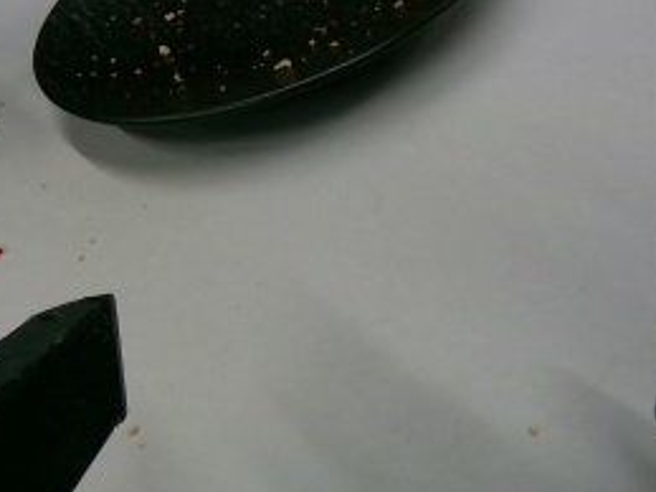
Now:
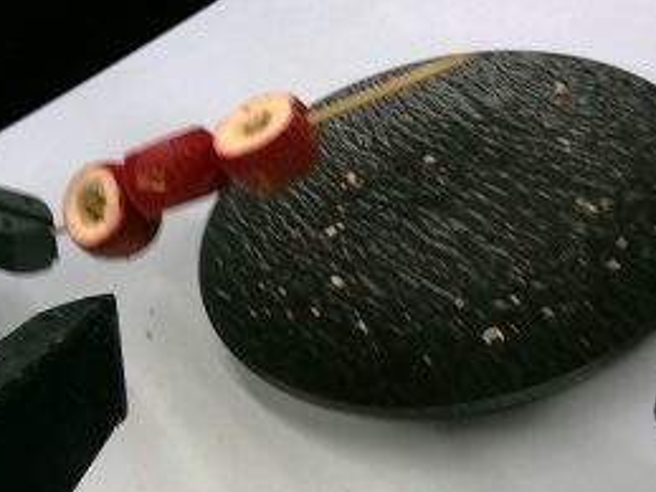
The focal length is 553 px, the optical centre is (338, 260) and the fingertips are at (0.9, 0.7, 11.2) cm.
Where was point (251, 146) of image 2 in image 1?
out of view
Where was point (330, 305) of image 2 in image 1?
[153, 67]
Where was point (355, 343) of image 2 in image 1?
[166, 87]
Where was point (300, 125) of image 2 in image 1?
out of view
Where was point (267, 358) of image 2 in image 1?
[81, 101]
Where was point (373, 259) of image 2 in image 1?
[201, 34]
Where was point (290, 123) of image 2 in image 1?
out of view
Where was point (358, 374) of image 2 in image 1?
[159, 103]
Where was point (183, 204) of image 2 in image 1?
out of view
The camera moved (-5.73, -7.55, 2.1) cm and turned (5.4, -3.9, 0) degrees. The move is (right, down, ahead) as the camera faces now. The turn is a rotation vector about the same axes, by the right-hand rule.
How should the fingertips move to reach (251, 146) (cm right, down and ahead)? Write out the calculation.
Same point in image 1: out of view, so can't triangulate
Estimated depth: about 14.6 cm
Right of the camera = (x - centre x) * depth / focal length = (251 - 338) * 14.6 / 553 = -2.3 cm
Down from the camera = (y - centre y) * depth / focal length = (146 - 260) * 14.6 / 553 = -3.0 cm
Offset = (right, down, depth) - fingertips = (-2.3, -3.0, 14.6) - (0.9, 0.7, 11.2) = (-3.2, -3.7, 3.4) cm
Between the fingers? no
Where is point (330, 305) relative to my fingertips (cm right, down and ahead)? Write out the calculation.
Same point in image 1: (153, 67)
Lens distortion: small
Corrected for the turn = (153, 67) rotated by (-5.4, 3.9, 0) degrees = (198, 127)
Parallax in y = 127 - 305 = -178 px
Pixels from centre = 127 - 260 = -133 px
Depth = (focal length * move down - pixels from centre * move ahead) / parallax = (553 * (-7.55) - (-133) * 2.1) / (-178) = (-4175.15 - (-279.3)) / (-178) = -3895.85 / (-178) = 21.9 cm
Right of the camera = (x - centre x) * depth / focal length = (330 - 338) * 21.9 / 553 = -0.3 cm
Down from the camera = (y - centre y) * depth / focal length = (305 - 260) * 21.9 / 553 = 1.8 cm
Offset = (right, down, depth) - fingertips = (-0.3, 1.8, 21.9) - (0.9, 0.7, 11.2) = (-1.2, 1.1, 10.7) cm
Between the fingers? no
